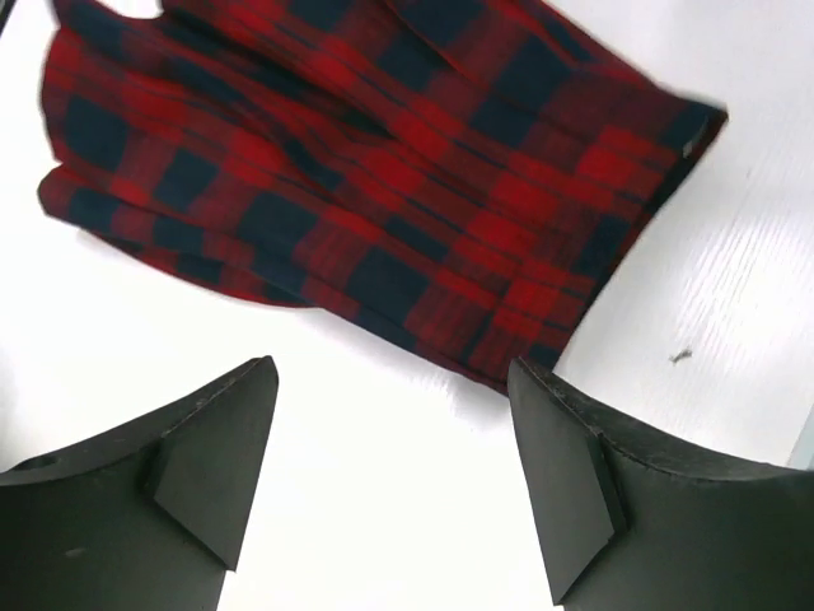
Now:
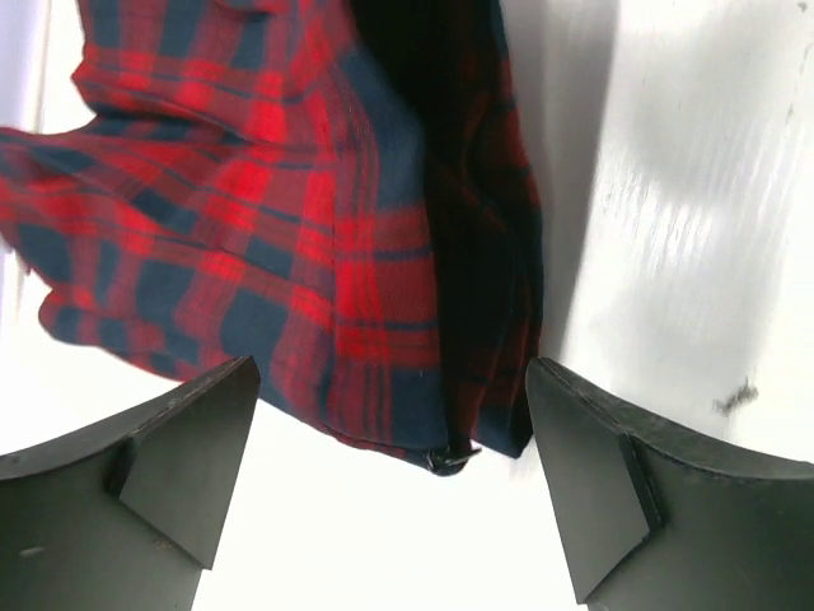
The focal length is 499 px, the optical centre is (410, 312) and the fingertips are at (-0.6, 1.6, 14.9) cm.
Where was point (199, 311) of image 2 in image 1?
[326, 253]
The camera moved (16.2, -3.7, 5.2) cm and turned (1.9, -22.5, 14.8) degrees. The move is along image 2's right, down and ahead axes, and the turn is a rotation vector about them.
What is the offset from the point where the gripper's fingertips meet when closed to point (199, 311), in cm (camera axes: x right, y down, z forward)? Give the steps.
Same point in image 1: (326, 253)
Lens distortion: small
Corrected for the turn = (326, 253) rotated by (-1.9, 22.5, -14.8) degrees = (512, 267)
Disparity in x = 512 − 199 = 313 px
Pixels from centre = 512 − 410 = 102 px
Depth = (focal length × move right − pixels from centre × move ahead) ÷ disparity = (499 × 16.2 − 102 × 5.2) ÷ 313 = (8083.8 − 530.4) ÷ 313 = 7553.4 ÷ 313 = 24.1 cm
Right of the camera = (x − centre x) × depth ÷ focal length = (199 − 410) × 24.1 ÷ 499 = -10.2 cm
Down from the camera = (y − centre y) × depth ÷ focal length = (311 − 312) × 24.1 ÷ 499 = 0.0 cm
Offset = (right, down, depth) − fingertips = (-10.2, 0.0, 24.1) − (-0.6, 1.6, 14.9) = (-9.6, -1.6, 9.2) cm
Between the fingers? no
